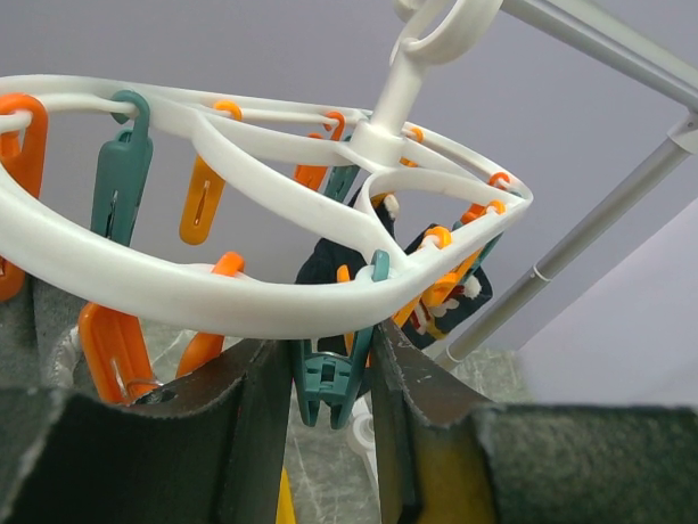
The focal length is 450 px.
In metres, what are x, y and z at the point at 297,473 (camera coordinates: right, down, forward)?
(-0.070, 0.290, 0.607)

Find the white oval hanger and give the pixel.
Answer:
[216,297]

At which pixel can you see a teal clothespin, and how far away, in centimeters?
[328, 381], 13.0 centimeters

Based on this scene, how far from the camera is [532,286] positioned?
0.43m

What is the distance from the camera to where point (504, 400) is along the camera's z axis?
0.88 m

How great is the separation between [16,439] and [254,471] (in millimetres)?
56

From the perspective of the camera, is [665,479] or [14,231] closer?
[665,479]

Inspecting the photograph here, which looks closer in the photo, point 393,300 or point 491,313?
point 393,300

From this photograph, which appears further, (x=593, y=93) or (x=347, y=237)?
(x=593, y=93)

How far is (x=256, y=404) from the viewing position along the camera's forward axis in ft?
0.27

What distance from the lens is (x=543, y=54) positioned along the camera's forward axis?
0.51m

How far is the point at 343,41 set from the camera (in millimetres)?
462

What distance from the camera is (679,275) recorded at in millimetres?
737

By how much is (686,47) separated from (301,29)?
46.9cm

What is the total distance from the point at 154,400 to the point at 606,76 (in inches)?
25.22

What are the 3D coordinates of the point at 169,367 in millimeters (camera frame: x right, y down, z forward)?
(-256, 150, 633)

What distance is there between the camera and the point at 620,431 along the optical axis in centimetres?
3.3

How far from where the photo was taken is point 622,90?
1.846 ft

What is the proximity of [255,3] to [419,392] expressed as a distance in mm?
450
